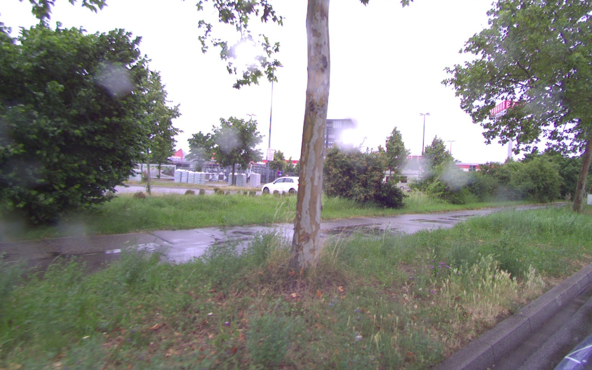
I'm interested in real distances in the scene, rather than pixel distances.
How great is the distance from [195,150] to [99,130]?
49.0 metres

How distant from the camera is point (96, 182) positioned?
27.8 ft

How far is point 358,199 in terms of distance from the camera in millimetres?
16829

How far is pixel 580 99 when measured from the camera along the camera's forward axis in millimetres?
13252

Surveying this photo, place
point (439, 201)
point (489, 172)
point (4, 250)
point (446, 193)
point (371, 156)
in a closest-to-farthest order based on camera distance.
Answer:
point (4, 250), point (371, 156), point (439, 201), point (446, 193), point (489, 172)

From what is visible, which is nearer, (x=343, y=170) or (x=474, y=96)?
(x=474, y=96)

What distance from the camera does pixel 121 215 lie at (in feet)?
31.0

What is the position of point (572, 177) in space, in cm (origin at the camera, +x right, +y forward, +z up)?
(2941, 3773, 75)

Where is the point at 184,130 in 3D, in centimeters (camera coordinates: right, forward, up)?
(-572, 1797, 270)

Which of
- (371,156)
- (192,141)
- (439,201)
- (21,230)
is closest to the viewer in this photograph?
(21,230)

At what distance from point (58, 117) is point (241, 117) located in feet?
96.1

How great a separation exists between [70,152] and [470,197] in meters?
23.4

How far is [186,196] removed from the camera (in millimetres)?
15486

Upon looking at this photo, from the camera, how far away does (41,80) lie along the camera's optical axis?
8.06 meters

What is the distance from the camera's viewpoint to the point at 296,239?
8.51 meters

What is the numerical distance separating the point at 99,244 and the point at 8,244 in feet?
5.21

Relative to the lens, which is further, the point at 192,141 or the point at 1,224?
the point at 192,141

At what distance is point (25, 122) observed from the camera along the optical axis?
758 centimetres

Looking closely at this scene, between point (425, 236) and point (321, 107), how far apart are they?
17.4 ft

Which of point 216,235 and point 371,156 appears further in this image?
point 371,156

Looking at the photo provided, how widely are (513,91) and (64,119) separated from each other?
16544 millimetres

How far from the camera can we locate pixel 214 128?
3609 cm

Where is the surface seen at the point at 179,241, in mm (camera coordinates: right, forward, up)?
(-2510, 7593, -1171)
